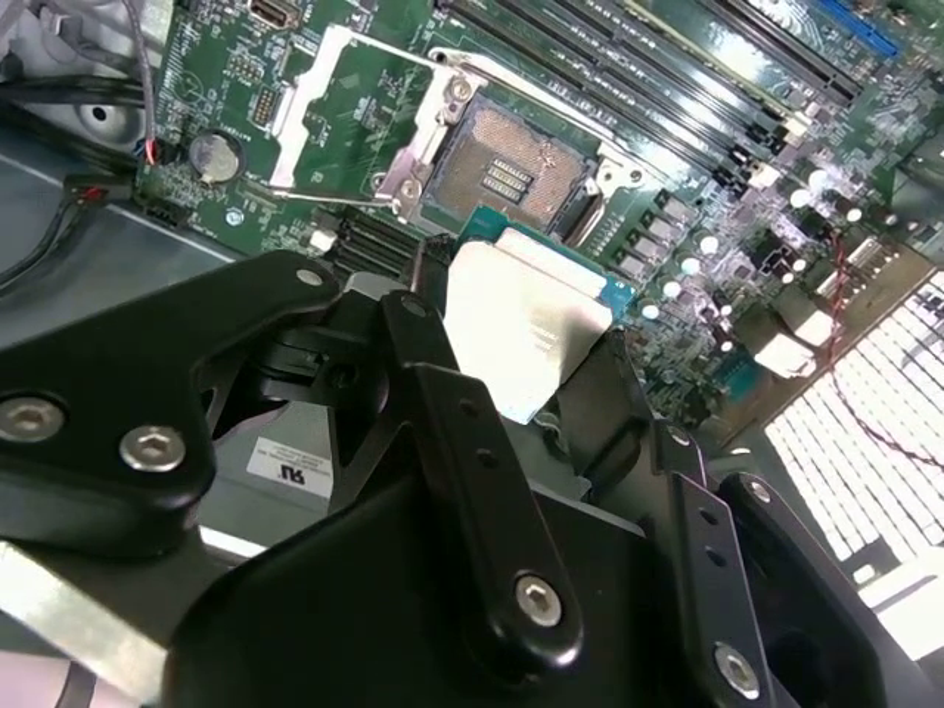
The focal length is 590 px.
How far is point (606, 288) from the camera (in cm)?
14.4
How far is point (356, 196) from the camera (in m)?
0.257
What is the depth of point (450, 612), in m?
0.065
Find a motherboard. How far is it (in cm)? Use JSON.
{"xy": [693, 146], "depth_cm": 24.0}
